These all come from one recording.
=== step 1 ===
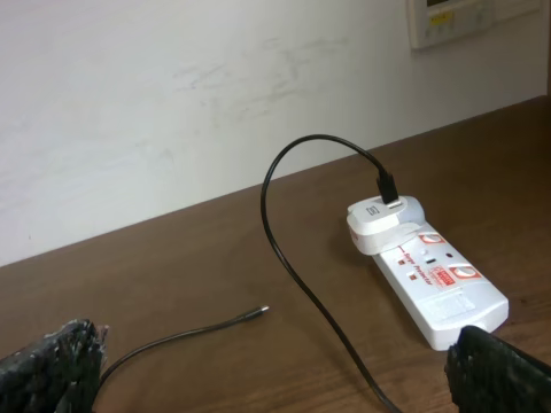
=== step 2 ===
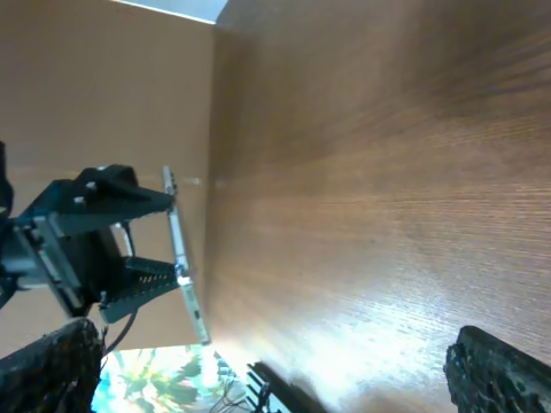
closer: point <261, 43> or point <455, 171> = point <455, 171>
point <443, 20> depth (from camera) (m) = 0.303
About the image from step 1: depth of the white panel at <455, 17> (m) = 0.560
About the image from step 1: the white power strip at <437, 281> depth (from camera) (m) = 0.303
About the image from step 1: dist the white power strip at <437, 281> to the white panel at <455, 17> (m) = 0.456
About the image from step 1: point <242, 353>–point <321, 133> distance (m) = 0.395
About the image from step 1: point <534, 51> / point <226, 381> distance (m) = 0.695
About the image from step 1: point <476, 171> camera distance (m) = 0.484
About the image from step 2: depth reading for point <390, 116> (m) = 0.356
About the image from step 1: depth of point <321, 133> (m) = 0.614
